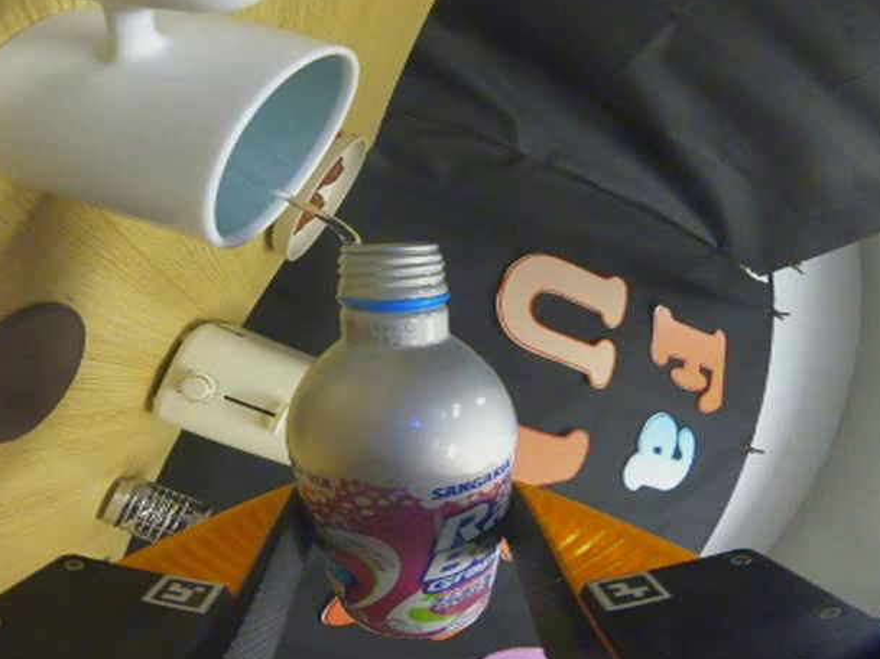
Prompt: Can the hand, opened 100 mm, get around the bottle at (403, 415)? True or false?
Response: true

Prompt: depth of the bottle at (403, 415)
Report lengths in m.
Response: 0.106

